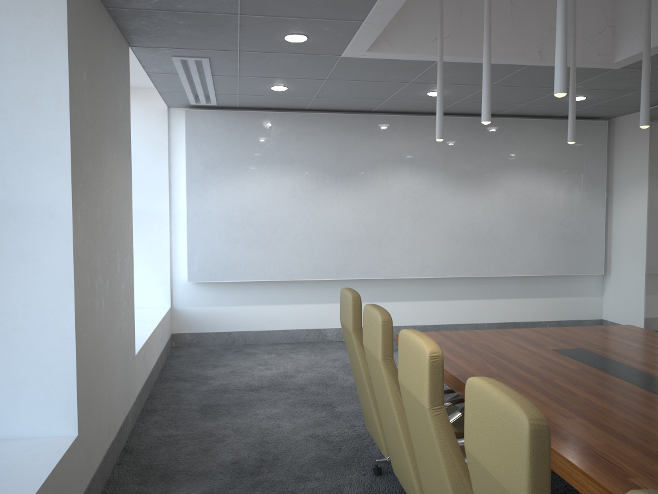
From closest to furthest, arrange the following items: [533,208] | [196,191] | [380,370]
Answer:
[380,370], [196,191], [533,208]

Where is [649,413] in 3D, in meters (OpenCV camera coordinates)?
(1.68, 0.87, 3.00)

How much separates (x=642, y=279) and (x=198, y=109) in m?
7.09

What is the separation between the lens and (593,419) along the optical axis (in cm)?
290

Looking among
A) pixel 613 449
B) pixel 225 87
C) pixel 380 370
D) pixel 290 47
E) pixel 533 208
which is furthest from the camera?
pixel 533 208

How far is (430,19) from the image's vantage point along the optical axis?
5.52m

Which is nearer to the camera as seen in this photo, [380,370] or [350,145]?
[380,370]

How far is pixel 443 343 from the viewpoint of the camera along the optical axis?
4.62m

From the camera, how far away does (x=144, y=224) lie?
8.24 m

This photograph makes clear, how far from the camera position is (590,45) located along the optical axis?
5803 millimetres

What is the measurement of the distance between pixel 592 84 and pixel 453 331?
381 cm

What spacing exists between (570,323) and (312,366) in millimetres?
4711

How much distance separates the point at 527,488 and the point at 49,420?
295cm

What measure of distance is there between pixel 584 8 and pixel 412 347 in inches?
191

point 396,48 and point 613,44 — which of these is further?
point 613,44

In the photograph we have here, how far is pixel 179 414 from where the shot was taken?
5.56m

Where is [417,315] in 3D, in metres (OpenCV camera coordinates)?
(1.41, 1.08, 9.01)

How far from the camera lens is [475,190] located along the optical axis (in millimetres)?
8835

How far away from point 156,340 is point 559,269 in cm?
625

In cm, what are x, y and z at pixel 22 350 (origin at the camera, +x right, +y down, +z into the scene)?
(-182, 62, 339)

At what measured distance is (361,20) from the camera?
181 inches

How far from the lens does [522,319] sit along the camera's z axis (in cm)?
930

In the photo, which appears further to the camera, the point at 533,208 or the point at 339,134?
the point at 533,208
